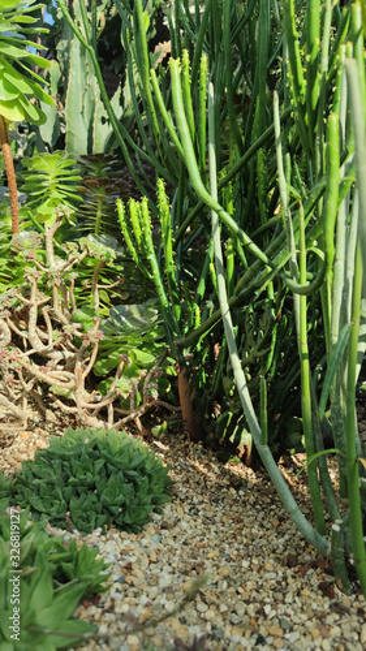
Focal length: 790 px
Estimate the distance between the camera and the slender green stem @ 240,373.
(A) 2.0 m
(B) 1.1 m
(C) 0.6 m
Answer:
B
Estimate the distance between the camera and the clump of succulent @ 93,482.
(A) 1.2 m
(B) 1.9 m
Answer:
A
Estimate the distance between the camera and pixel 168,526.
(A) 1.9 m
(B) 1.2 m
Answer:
B
